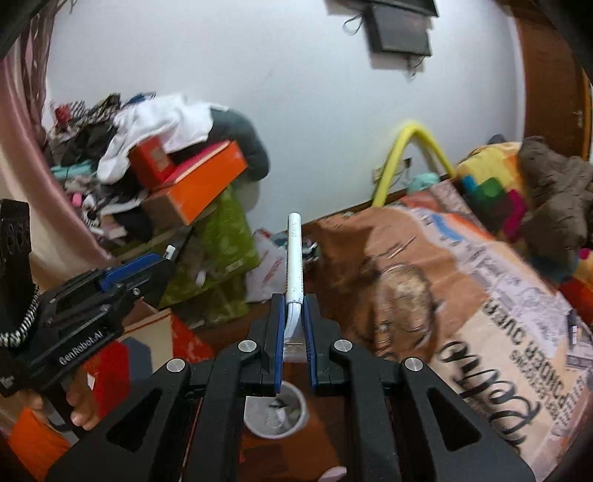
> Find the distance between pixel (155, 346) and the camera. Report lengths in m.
0.572 m
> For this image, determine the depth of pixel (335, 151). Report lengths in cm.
107.7 cm
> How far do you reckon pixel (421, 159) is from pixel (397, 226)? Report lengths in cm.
111.6 cm
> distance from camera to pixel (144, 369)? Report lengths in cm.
48.2 cm
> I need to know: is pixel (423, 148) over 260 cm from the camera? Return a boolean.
false
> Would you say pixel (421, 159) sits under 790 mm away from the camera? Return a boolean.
false
